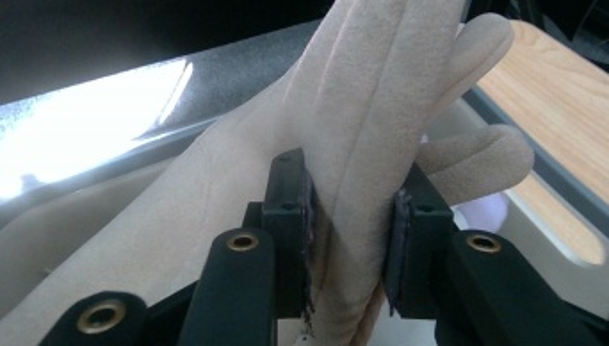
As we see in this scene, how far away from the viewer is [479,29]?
104 millimetres

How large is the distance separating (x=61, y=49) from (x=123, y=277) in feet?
3.46

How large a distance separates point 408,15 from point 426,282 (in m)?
0.05

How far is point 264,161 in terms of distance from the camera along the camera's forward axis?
13.0cm

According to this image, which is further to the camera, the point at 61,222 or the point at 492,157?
the point at 61,222

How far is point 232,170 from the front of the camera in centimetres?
13.0

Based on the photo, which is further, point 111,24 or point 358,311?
point 111,24

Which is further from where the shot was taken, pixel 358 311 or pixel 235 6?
pixel 235 6

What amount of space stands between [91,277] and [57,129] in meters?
1.13

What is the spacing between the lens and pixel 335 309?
9.7 cm

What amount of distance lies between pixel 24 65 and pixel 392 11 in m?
1.13

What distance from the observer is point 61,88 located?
100.4cm

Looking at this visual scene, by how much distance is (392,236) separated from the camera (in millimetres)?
88

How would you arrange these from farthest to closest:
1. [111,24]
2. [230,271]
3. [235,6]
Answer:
[235,6]
[111,24]
[230,271]

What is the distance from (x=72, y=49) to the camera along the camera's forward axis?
94.5cm

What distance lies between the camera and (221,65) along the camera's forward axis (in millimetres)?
1162

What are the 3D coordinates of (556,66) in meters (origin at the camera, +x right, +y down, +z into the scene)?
(0.232, -0.098, 0.353)

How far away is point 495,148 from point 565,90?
11.60 inches

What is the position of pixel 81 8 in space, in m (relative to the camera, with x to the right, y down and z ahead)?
(-0.525, -0.387, 0.891)

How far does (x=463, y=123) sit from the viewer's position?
217 mm

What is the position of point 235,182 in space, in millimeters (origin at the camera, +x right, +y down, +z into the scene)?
(-22, 3, 127)

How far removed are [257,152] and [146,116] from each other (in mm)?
1012

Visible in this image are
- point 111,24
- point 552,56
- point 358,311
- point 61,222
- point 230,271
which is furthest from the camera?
point 111,24
